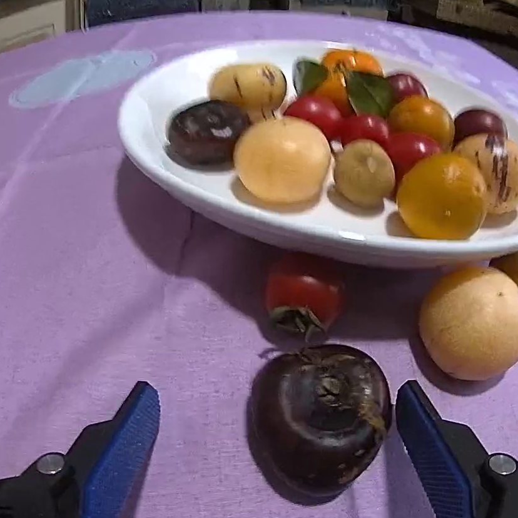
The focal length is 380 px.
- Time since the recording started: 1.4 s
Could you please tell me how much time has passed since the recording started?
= It has been 1.4 s since the recording started.
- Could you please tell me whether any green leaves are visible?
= Yes, there are.
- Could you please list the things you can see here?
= I can see a white dish, assorted small round fruits, green leaves, a purple tablecloth and two gripper fingers.
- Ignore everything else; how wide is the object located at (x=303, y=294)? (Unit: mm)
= 27
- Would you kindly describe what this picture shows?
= A gripper with blue-padded fingers reaches toward a dark, round, fruit-like item on a covered table, with more colorful produce nearby.
